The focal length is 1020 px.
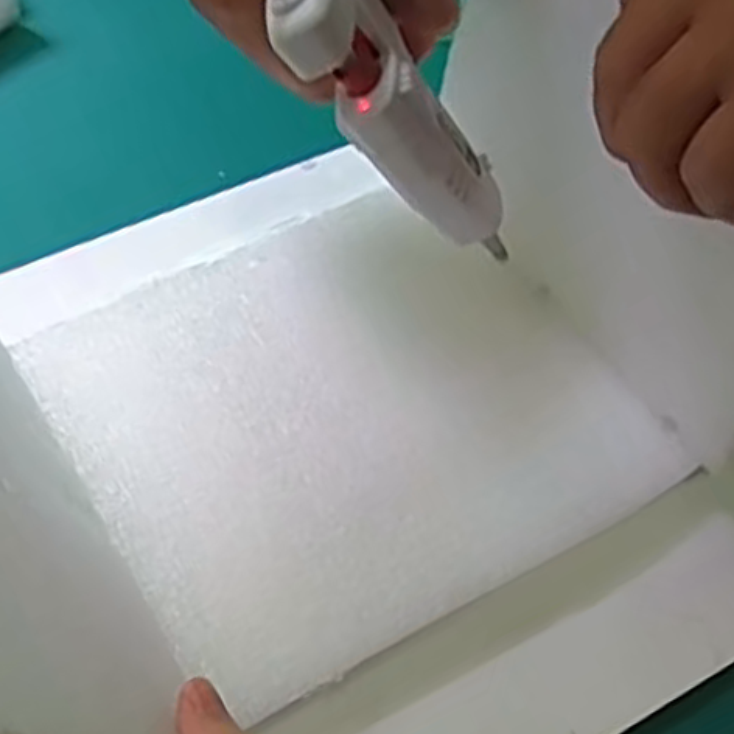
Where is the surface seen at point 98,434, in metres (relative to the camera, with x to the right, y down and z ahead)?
(-0.100, 0.026, 0.377)

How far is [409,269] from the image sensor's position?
0.441 m

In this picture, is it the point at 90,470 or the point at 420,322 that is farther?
the point at 420,322

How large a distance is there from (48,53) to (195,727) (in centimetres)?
41.0

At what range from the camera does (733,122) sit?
0.265 meters

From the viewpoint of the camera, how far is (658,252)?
381mm

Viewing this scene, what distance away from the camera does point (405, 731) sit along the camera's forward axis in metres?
0.329

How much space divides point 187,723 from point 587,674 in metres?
0.148

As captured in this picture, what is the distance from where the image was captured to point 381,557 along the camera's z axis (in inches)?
13.98

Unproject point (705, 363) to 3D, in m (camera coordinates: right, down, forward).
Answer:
(0.124, 0.000, 0.383)

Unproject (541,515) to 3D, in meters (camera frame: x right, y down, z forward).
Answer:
(0.064, 0.055, 0.372)

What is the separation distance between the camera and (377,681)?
1.095 ft

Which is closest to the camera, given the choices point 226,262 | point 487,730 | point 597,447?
point 487,730

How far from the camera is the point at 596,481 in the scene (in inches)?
15.09

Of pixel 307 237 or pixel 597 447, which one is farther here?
pixel 307 237

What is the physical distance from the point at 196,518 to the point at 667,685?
18.0 centimetres

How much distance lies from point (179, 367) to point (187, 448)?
3.7 cm

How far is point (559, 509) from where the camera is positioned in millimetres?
374

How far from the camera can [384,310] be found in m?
0.424

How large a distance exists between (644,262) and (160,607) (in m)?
0.216

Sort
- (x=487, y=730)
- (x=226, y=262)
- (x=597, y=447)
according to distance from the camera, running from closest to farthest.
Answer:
(x=487, y=730) → (x=597, y=447) → (x=226, y=262)

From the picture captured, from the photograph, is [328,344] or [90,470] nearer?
[90,470]

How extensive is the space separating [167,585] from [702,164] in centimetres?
21.0
